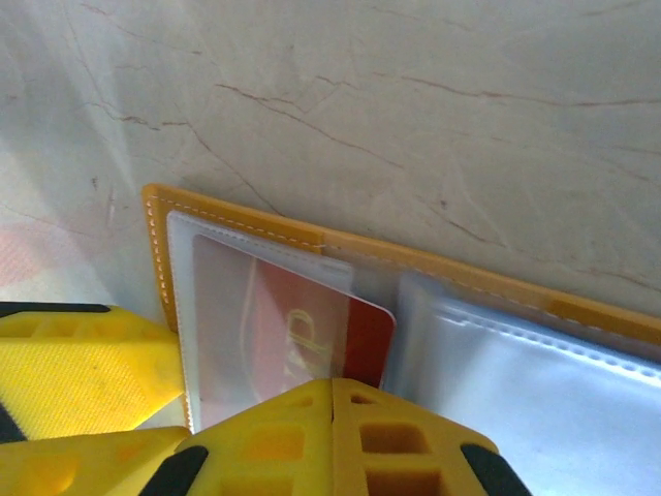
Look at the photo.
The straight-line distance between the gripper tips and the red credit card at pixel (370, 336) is 1.9 centimetres.
